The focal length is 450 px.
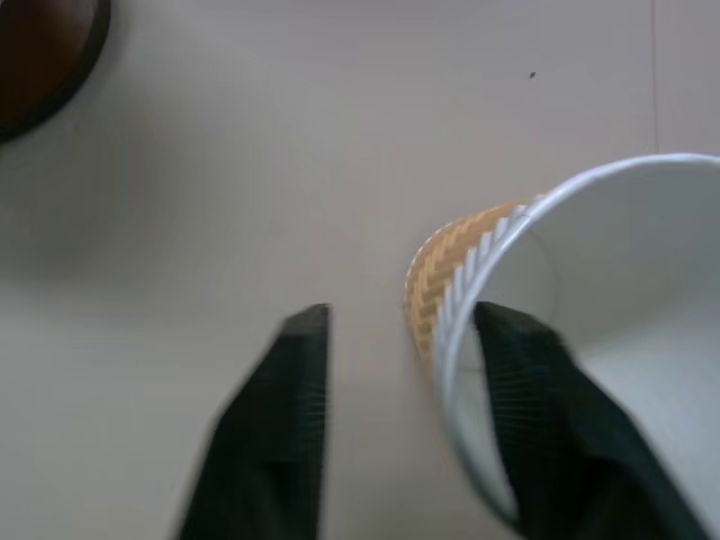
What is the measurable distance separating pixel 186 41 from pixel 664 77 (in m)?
0.204

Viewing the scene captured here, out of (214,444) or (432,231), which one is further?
(432,231)

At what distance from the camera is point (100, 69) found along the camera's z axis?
141 millimetres

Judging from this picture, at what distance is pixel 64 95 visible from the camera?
0.443 feet

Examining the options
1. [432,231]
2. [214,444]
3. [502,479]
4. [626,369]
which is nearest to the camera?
[214,444]

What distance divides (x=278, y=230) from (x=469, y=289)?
84 millimetres

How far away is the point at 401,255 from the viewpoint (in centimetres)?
16.1

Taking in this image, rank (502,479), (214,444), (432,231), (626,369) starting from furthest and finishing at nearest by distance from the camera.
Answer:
(432,231), (626,369), (502,479), (214,444)

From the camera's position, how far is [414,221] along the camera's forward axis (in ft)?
0.538

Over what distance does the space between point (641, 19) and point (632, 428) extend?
0.210 meters

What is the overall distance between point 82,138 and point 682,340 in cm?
18.3

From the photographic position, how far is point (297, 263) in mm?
151

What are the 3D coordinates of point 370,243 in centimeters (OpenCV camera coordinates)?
(0.6, -0.9, 15.9)

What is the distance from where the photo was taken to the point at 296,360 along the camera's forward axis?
7.3 centimetres

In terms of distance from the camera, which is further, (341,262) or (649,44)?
(649,44)

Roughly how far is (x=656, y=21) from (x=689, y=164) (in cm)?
17.2

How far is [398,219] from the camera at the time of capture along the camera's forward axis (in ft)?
0.533

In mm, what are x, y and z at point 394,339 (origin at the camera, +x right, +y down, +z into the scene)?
(14, 23, 151)

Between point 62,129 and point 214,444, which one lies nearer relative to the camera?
point 214,444

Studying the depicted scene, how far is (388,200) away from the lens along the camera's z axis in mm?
162

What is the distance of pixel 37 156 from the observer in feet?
0.441

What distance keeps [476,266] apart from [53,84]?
0.134m

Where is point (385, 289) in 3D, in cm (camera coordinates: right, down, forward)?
(1.1, 0.7, 15.7)
